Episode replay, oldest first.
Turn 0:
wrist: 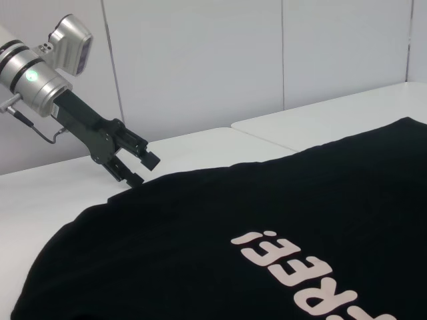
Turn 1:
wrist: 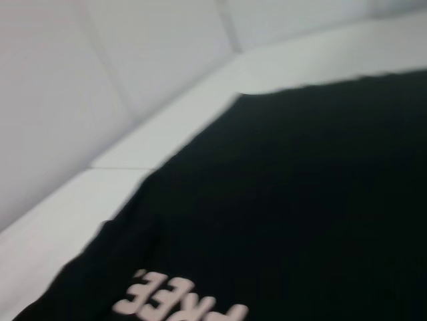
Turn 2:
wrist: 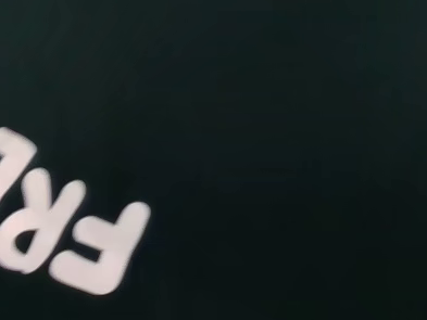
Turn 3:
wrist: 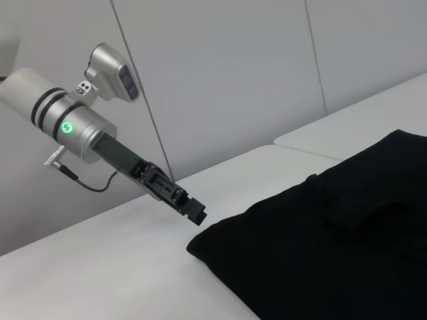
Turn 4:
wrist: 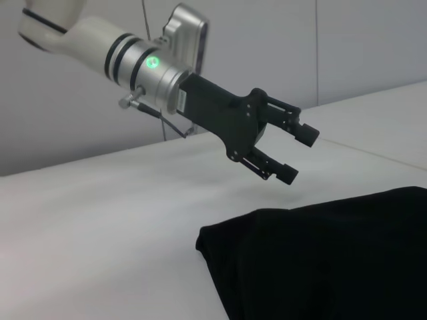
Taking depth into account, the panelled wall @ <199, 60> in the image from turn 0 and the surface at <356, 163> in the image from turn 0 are four hundred twenty-one millimetres apart.
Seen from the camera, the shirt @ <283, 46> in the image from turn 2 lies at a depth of three hundred twenty-seven millimetres.
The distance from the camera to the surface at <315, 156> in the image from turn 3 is six hundred ninety-eight millimetres.
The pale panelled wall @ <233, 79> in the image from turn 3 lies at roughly eight hundred forty-seven millimetres from the camera.
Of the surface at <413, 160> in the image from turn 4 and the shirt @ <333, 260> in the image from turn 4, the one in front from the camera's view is the shirt @ <333, 260> in the image from turn 4.
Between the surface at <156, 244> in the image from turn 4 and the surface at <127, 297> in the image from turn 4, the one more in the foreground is the surface at <127, 297> in the image from turn 4.
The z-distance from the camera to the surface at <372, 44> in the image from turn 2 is three hundred sixteen millimetres.
